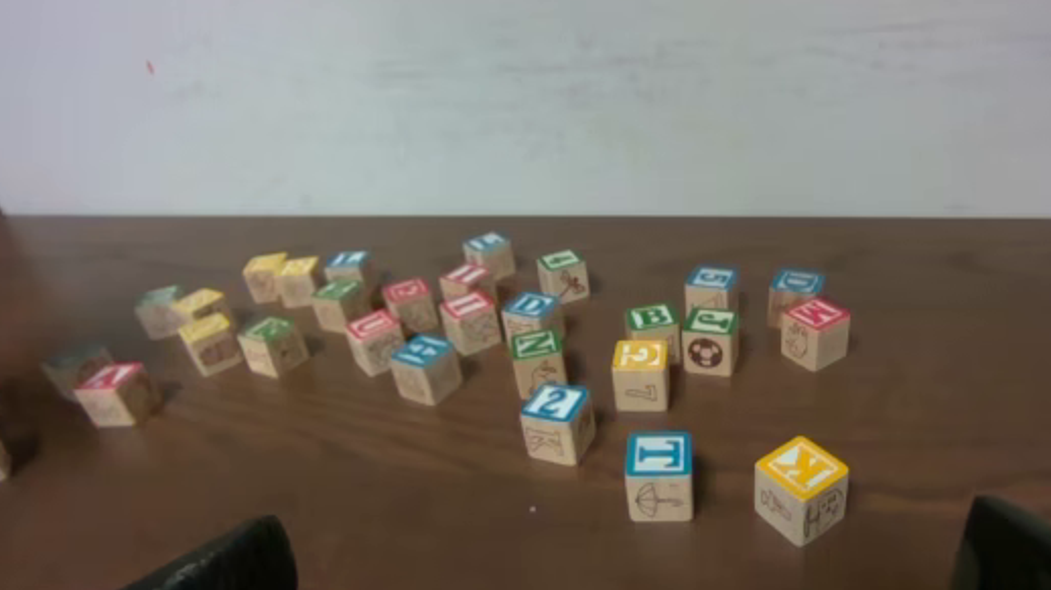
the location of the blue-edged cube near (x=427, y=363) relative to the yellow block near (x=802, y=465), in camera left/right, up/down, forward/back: 19.6 centimetres left, 4.0 centimetres up and 10.0 centimetres forward
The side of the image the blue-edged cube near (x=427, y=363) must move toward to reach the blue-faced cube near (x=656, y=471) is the right.
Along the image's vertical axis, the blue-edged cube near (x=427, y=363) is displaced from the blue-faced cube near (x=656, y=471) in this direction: up.
